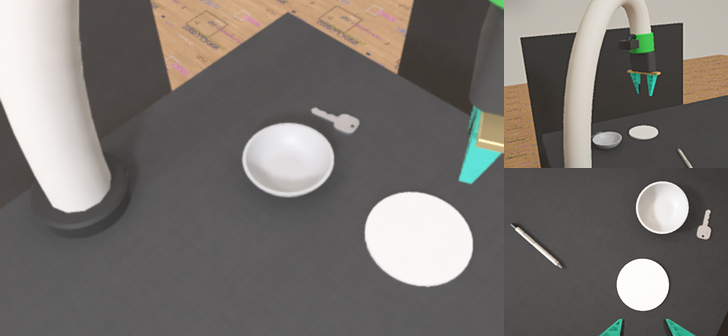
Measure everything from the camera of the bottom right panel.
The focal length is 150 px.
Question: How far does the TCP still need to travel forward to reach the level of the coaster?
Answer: Approx. 120 mm.

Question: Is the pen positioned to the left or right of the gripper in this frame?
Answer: That's left.

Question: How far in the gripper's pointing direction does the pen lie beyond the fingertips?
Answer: Around 122 mm forward.

